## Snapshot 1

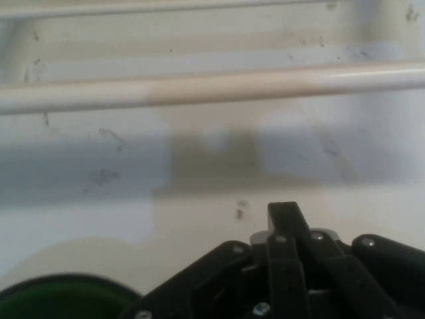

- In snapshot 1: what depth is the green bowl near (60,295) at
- 22.3 centimeters
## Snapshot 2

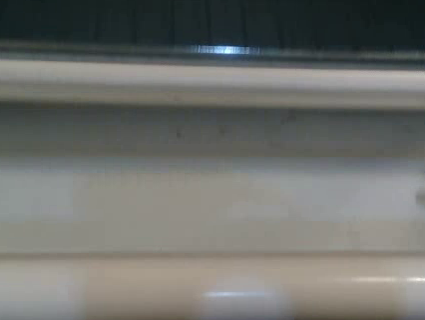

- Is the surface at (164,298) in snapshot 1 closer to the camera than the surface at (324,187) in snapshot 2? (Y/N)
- Y
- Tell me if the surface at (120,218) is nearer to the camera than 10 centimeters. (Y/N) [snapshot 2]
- N
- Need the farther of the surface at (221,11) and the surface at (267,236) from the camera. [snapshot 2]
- the surface at (221,11)
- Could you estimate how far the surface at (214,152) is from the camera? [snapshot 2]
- 38.5 centimeters
